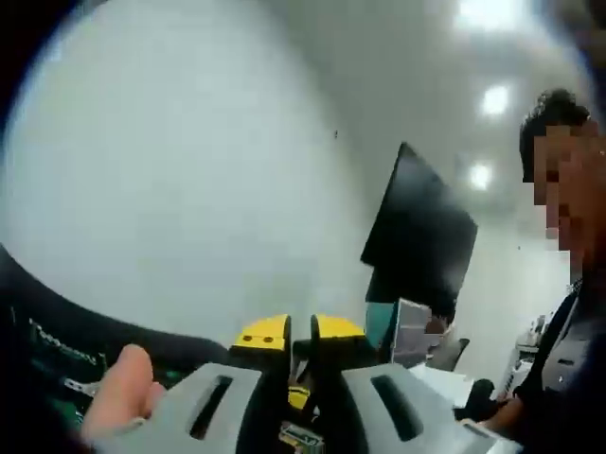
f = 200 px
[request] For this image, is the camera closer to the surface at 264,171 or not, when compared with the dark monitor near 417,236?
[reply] No
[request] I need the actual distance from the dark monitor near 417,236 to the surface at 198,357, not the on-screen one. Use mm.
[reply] It comes to 739 millimetres.
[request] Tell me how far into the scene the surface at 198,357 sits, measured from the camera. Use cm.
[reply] Its depth is about 42.1 centimetres.
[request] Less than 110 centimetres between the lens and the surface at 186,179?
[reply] Yes
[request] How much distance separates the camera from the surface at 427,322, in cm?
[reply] The depth is 60.5 centimetres.
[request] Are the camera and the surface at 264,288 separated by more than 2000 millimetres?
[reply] No
